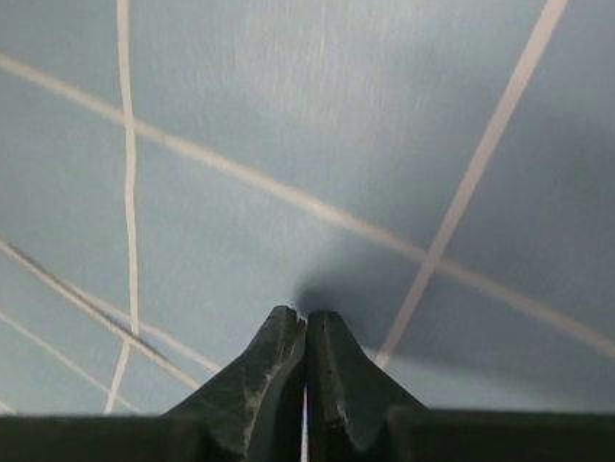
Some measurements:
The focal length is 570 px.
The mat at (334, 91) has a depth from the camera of 12 cm.
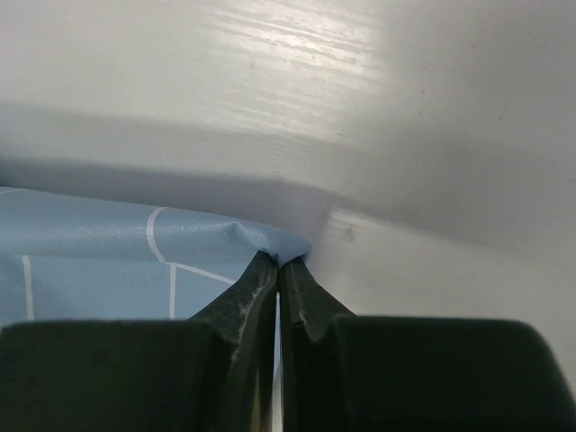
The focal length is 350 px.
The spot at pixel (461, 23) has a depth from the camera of 13 cm.
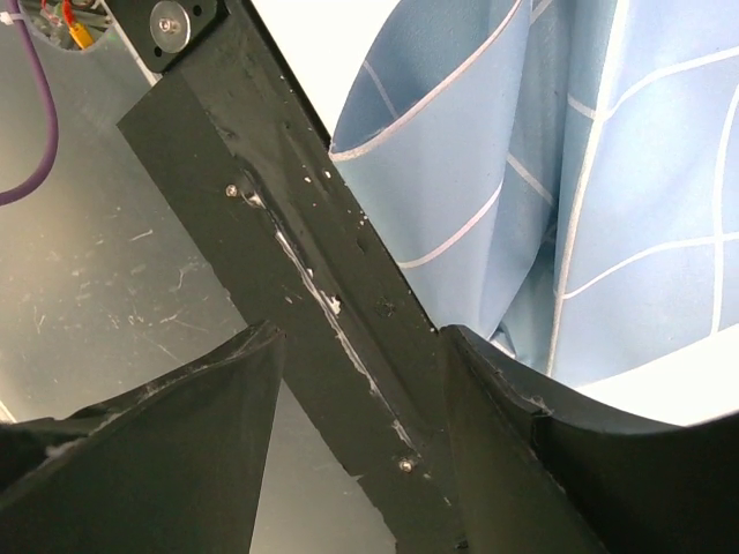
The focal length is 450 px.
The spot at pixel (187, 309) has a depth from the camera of 37 cm.
